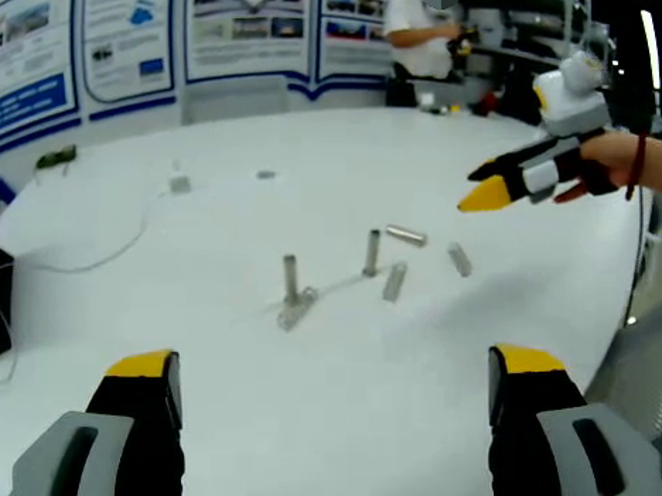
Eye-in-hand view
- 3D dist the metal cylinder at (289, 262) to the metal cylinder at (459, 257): 22.2 cm
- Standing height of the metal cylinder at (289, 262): 5.7 cm
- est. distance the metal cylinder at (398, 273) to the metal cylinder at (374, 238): 6.3 cm
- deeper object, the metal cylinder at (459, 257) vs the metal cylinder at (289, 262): the metal cylinder at (459, 257)
